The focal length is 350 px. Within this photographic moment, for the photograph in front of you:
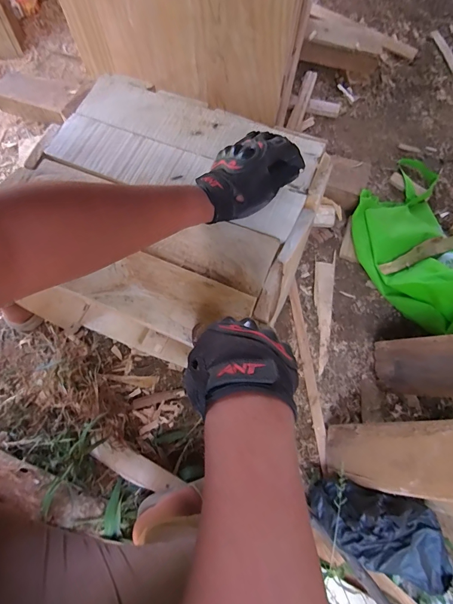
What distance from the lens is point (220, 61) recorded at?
2.321 feet

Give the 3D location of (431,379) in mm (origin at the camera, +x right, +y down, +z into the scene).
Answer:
(408, 154, 695)

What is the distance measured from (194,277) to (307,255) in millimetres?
526

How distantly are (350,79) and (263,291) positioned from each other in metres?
1.03

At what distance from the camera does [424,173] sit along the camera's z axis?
1018 millimetres

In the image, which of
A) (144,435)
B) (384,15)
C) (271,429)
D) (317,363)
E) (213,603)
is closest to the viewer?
(213,603)

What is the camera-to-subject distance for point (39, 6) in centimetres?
116.5

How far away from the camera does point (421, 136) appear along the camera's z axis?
1.08 m

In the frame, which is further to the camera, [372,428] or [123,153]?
[372,428]

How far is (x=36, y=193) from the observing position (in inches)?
12.04

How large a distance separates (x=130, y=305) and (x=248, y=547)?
12.77 inches

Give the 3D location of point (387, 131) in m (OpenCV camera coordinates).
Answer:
(0.492, -0.521, 1.069)

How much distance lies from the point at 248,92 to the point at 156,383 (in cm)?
66.9

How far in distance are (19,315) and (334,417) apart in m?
0.74

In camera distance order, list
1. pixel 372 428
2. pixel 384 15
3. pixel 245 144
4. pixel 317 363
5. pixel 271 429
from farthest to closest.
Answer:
pixel 384 15, pixel 317 363, pixel 372 428, pixel 245 144, pixel 271 429

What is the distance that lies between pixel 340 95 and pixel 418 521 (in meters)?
1.14

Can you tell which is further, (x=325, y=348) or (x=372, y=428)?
(x=325, y=348)

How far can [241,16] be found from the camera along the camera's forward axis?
2.037 ft

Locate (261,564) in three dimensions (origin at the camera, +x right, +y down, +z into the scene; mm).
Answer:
(18, 137, 183)

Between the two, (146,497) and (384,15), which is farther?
(384,15)

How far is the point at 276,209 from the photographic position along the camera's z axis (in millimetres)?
506

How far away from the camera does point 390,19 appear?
1.24 m

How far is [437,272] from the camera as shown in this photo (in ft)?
2.52
